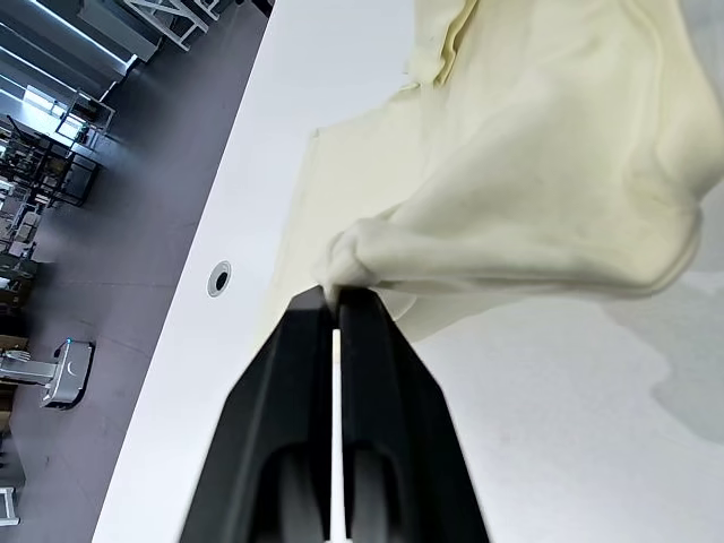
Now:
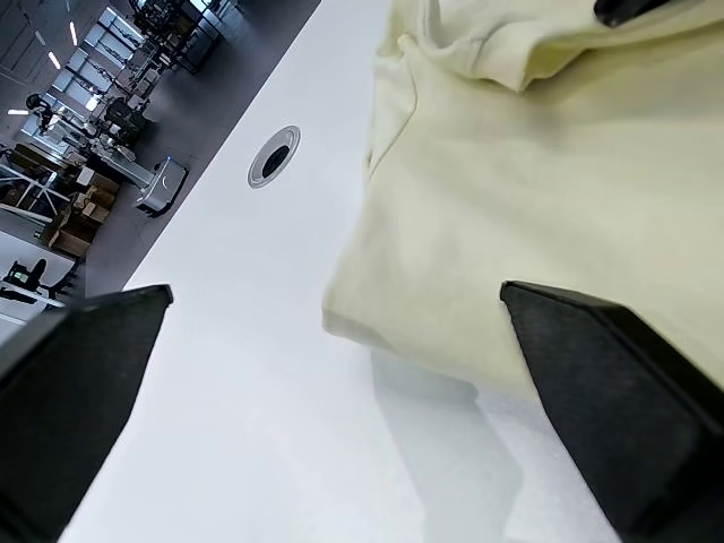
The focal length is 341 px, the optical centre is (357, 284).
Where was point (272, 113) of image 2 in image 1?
[209, 255]
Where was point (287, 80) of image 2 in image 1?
[211, 234]
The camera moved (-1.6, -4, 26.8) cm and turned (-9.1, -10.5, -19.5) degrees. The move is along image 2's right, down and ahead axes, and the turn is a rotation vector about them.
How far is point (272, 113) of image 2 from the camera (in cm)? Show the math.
Same point in image 1: (209, 255)
Lens distortion: small
With the camera's turn undone = (209, 255) rotated by (9.1, 10.5, 19.5) degrees = (300, 166)
Parallax in y = 166 − 113 = 53 px
Pixels from centre = 166 − 284 = -118 px
Depth = (focal length × move down − pixels from centre × move ahead) / parallax = (341 × (-4) − (-118) × 26.8) / 53 = (-1364 − (-3162.4)) / 53 = 1798.4 / 53 = 33.9 cm
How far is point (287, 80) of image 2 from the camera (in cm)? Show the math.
Same point in image 1: (211, 234)
Lens distortion: small
With the camera's turn undone = (211, 234) rotated by (9.1, 10.5, 19.5) degrees = (308, 146)
Parallax in y = 146 − 80 = 66 px
Pixels from centre = 146 − 284 = -138 px
Depth = (focal length × move down − pixels from centre × move ahead) / parallax = (341 × (-4) − (-138) × 26.8) / 66 = (-1364 − (-3698.4)) / 66 = 2334.4 / 66 = 35.4 cm
